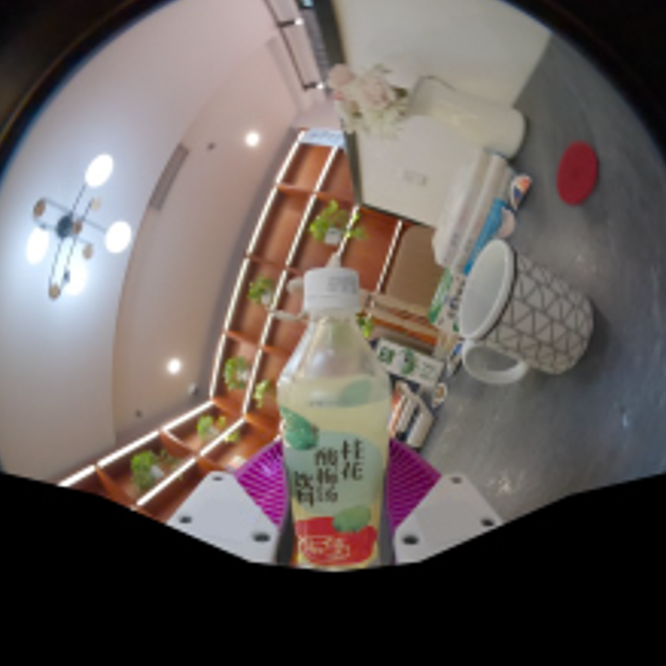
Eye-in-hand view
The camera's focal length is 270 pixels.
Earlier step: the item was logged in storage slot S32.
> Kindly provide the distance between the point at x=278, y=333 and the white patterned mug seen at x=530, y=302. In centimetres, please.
266 cm
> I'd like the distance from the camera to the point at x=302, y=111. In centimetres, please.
224 cm
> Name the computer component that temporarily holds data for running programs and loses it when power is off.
RAM
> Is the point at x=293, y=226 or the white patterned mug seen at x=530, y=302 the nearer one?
the white patterned mug seen at x=530, y=302
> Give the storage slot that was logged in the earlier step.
S32
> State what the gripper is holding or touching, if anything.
A plastic drink bottle
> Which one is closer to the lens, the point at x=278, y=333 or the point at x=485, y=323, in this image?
the point at x=485, y=323
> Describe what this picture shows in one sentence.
A wide, tilted wrist-camera view shows a drink bottle between purple gripper fingers, with a patterned mug, a red disc, flowers and packages on a grey surface and lit shelves with plants behind.
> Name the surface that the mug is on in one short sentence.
The mug is on a grey tabletop.
